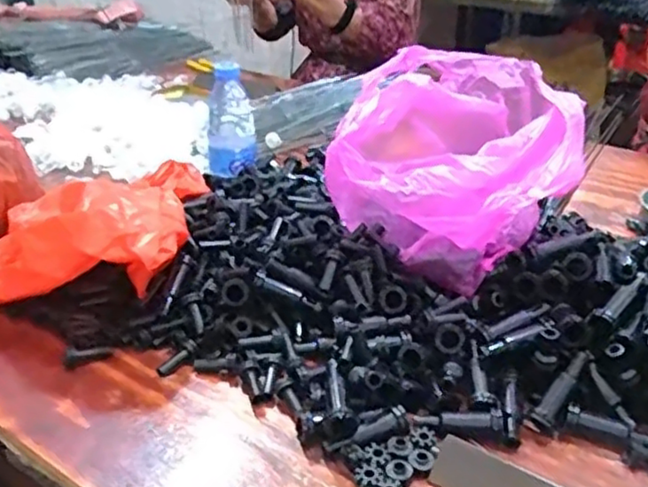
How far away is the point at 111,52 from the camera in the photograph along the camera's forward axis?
1406 mm

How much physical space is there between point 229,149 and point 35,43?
2.351ft

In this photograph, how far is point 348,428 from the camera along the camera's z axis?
1.611 feet

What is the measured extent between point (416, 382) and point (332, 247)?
0.15 metres

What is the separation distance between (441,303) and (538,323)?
0.08 metres

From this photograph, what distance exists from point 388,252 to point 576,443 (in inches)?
8.51

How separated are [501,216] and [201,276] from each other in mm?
277

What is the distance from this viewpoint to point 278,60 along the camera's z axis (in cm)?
220.3

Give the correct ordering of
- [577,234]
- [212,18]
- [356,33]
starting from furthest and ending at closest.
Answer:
[212,18] > [356,33] > [577,234]

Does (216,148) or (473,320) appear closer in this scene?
(473,320)

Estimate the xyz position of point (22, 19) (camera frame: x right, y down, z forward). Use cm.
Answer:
(-64.6, -48.1, 142.7)

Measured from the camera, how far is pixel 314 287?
23.84 inches

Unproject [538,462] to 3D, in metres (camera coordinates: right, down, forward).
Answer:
(0.155, 0.159, 0.485)

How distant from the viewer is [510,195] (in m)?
0.55

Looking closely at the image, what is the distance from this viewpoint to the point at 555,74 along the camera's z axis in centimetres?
246.8

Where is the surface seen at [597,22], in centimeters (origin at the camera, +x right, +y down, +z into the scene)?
(106.2, -85.9, 260.4)

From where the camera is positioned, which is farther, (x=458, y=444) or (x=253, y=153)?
(x=253, y=153)

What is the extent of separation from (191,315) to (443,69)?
0.39 meters

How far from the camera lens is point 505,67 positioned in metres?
0.72

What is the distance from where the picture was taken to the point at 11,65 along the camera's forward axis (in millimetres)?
1338

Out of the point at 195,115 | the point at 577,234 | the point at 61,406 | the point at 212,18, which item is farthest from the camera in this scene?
the point at 212,18

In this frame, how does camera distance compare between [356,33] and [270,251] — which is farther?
[356,33]

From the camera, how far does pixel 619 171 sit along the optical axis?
0.95m
